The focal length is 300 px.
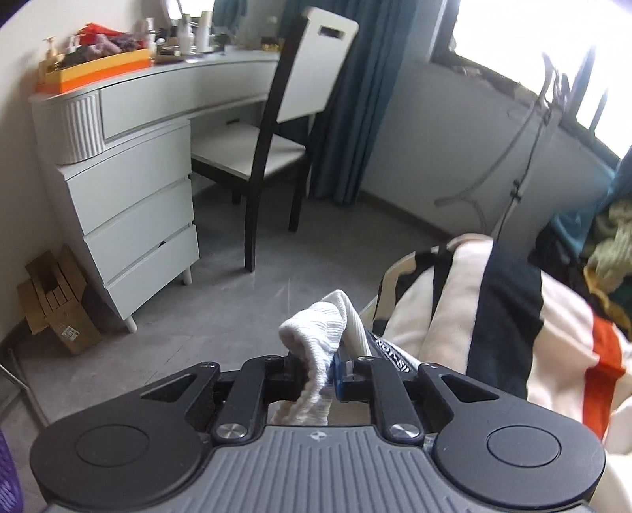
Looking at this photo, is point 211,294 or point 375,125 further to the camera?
point 375,125

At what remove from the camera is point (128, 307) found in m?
0.77

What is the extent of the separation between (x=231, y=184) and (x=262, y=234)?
424 mm

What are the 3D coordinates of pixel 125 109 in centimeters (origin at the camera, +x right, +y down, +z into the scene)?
(-42.6, -36.2, 46.0)

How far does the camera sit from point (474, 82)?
999 millimetres

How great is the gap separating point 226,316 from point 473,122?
135.5 centimetres

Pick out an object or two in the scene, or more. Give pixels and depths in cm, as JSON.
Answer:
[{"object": "striped blanket", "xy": [509, 315], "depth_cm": 27.4}, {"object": "black-framed chair", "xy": [307, 72], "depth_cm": 70.8}]

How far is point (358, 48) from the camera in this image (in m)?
1.07

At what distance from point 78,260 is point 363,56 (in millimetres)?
1457

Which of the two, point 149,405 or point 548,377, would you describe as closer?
point 149,405

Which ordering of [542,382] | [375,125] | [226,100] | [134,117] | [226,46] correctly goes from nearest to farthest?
[542,382] < [134,117] < [226,100] < [226,46] < [375,125]

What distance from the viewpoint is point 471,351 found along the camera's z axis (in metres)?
0.24

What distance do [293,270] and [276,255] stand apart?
10.9cm

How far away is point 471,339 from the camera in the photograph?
0.820 feet

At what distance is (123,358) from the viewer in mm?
780

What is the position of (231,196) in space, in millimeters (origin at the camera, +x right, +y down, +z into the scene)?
(-473, -418, 1475)

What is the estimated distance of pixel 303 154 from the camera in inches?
42.61

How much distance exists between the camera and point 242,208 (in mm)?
1428
